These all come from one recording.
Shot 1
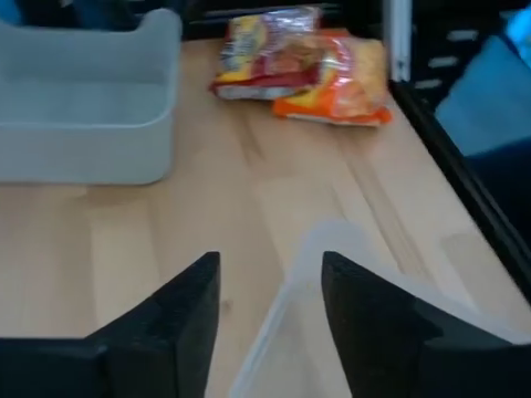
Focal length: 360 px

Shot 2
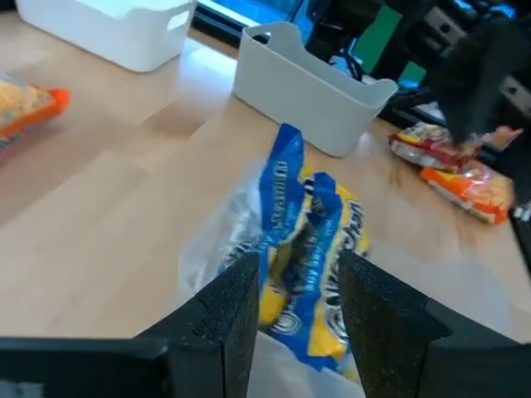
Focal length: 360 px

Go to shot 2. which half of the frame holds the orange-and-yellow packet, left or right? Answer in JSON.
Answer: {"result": "right"}
